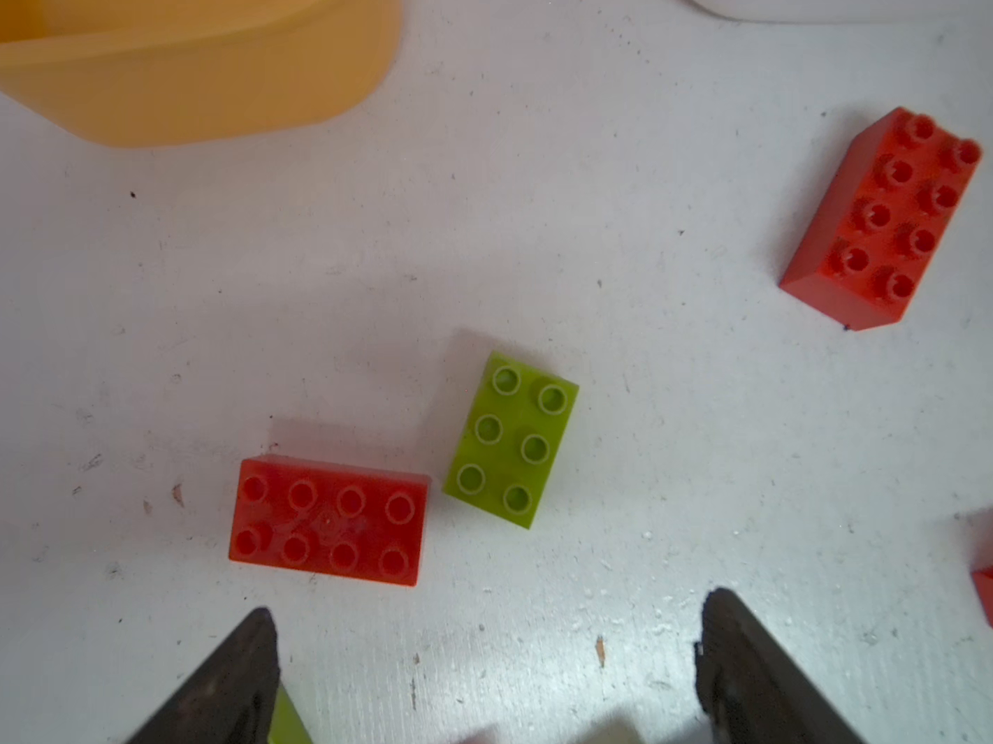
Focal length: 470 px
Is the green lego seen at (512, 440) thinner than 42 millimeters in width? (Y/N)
Y.

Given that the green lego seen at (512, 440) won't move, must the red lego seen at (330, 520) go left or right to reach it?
Right.

